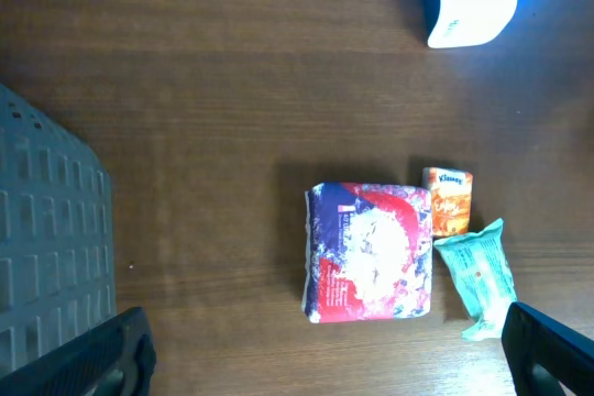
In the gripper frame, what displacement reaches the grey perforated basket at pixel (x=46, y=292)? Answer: left by 18.7 cm, down by 8.6 cm, forward by 11.1 cm
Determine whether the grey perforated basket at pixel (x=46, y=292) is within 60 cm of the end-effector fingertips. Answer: yes
